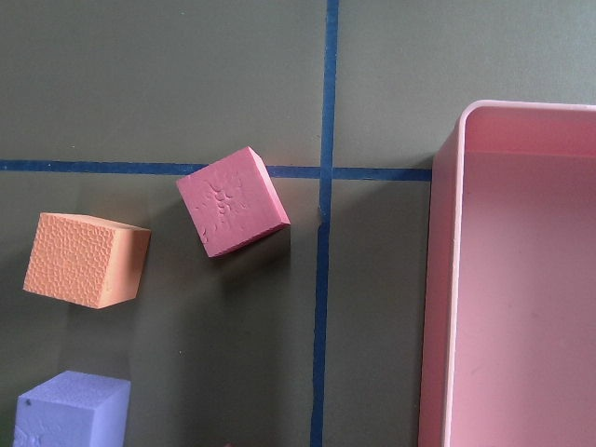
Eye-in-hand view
Query: So how far away from us is the point at (422, 371) in this picture (inches)? Digits only.
Result: 13.7
Query: Can you estimate how far the point at (426, 52) is from the red cube @ (234, 199) (inches)? Digits only.
Result: 8.0
Query: Please tell me whether the red cube @ (234, 199) or the point at (163, 250) is farther from the camera.
Result: point at (163, 250)
Query: Is the point at (485, 326) less than 30 in out from the lens?
Result: yes
Query: Looking at this photo, what's the depth of the point at (426, 52) (inches)? Digits only.
Result: 14.1
Query: how far is the point at (163, 250) from the point at (422, 371) in real life
In inches, please. Digits only.
Result: 9.4
Query: Given 34 in, is the point at (379, 352) nearer the camera than that?
Result: yes
